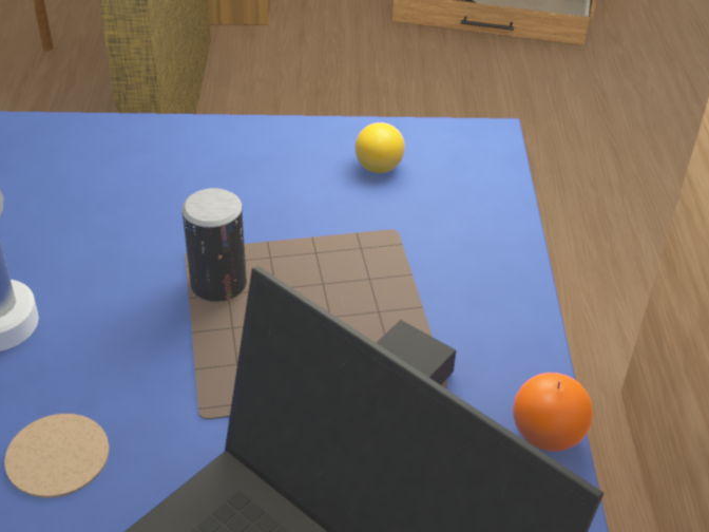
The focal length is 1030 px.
As the crow flies, the ball @ 380,148 to the can @ 214,244 is 12.2 inches.
The Euclidean distance from the coaster @ 56,455 to point 543,403 measures 19.1 inches.
The z-distance from the camera to the can @ 214,244 is 44.4 inches.
The camera depth at point 405,344 is 43.3 inches.
In camera coordinates, the ball @ 380,148 has a depth of 52.8 inches.
The image puts point 310,248 at a depth of 49.9 inches.
